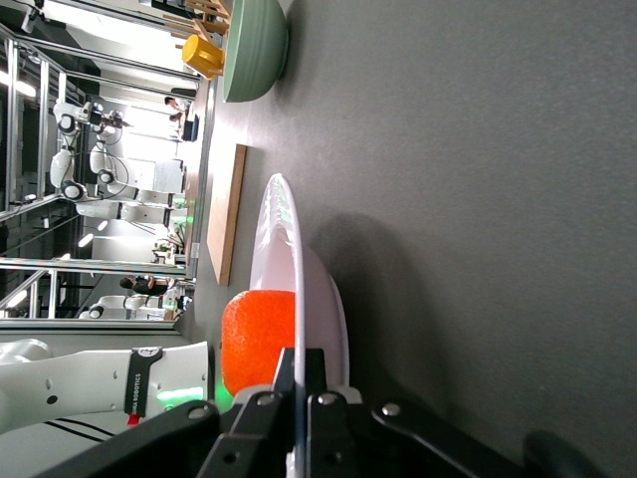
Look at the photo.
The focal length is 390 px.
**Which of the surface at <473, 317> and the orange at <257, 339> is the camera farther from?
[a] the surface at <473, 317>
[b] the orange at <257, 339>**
[b]

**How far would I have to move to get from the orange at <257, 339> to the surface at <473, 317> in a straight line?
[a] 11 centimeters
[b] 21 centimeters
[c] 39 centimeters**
[a]

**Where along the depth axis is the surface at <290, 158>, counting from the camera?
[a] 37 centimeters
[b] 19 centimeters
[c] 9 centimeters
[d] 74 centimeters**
[a]

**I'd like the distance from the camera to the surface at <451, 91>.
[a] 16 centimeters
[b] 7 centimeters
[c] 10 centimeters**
[a]

